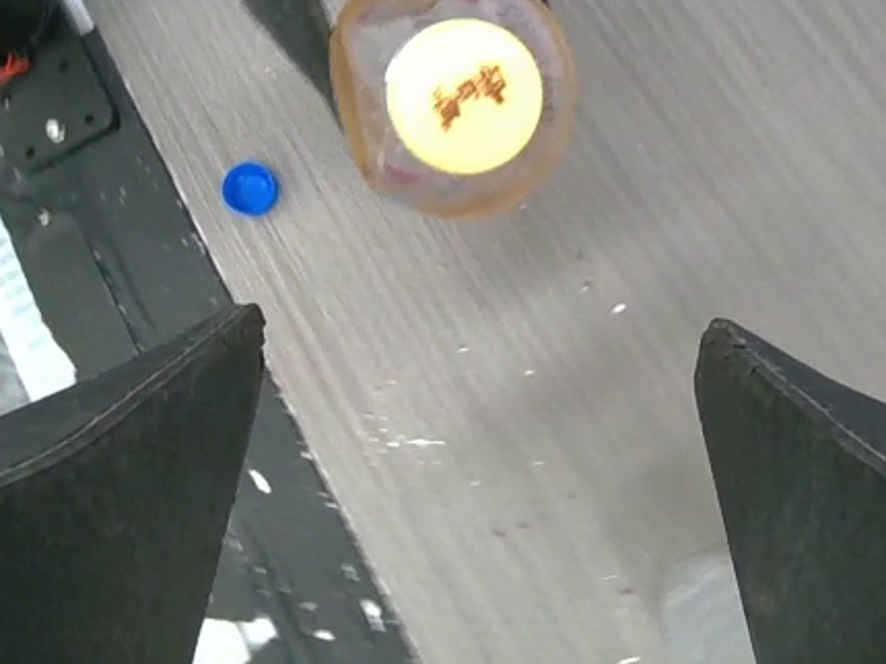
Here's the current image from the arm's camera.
> With the camera's rightward direction counted as positive, is the sideways correction the gripper needs to line up with the blue cap located at x=250, y=190 positive or negative?
Negative
> Suppose a laser rangefinder on the camera measures both. Which reflection returns later, the yellow cap located at x=466, y=95 or the blue cap located at x=250, y=190?
The blue cap
> Hauling the yellow cap located at x=466, y=95 over to the blue cap located at x=250, y=190, which side of the yellow cap located at x=466, y=95 is the leading side, left or right?
Left
> If a torch held at the camera lights two identical objects, which ends up lit more weakly, the blue cap located at x=250, y=190 or the yellow cap located at x=466, y=95?
The blue cap
